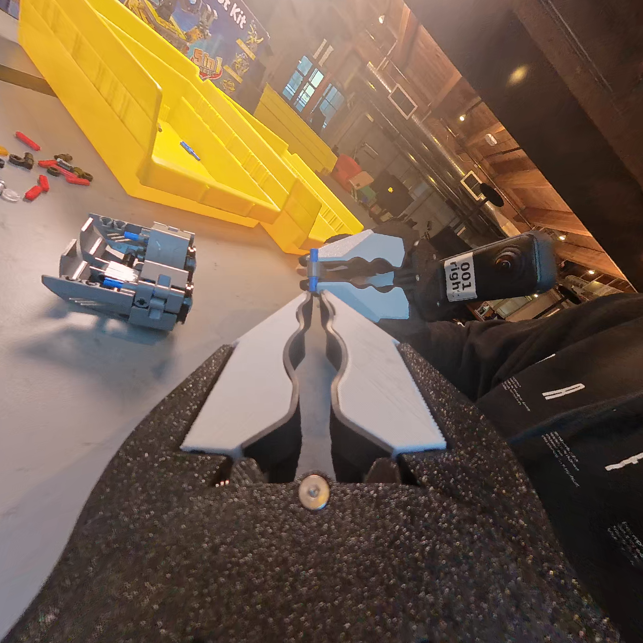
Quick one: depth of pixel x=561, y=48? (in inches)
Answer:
about 103 in
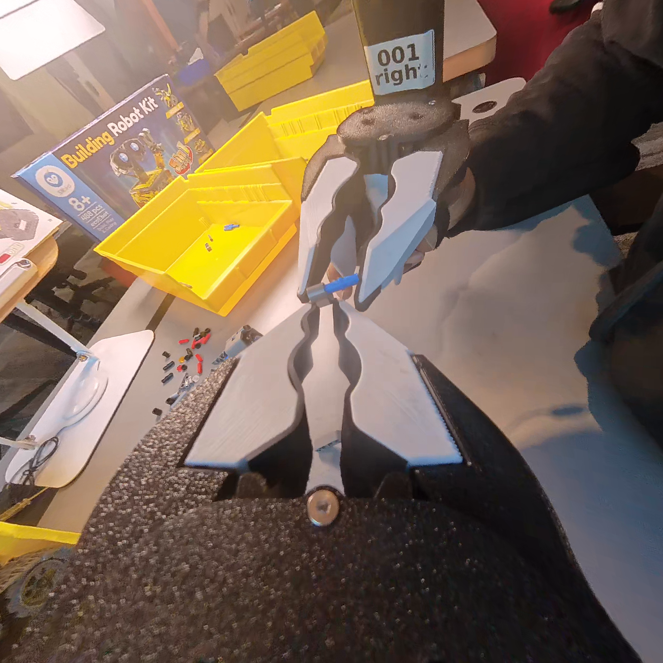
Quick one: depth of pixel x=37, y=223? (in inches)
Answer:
about 14 in
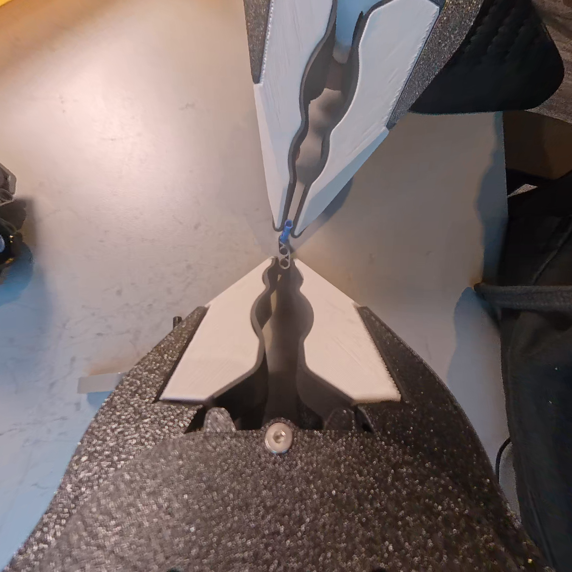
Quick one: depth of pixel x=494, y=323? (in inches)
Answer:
about 6 in
